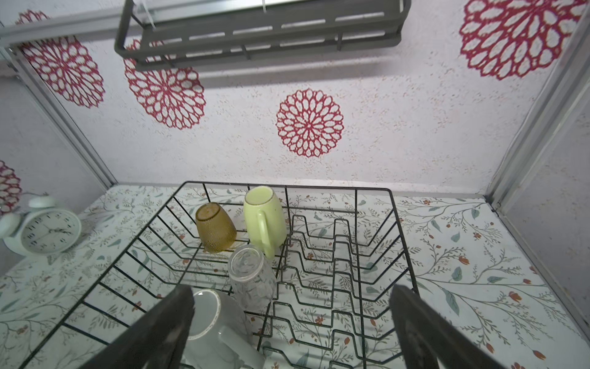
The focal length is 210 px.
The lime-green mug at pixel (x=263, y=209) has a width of 7.6 cm.
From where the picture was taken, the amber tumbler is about 41.4 cm away.
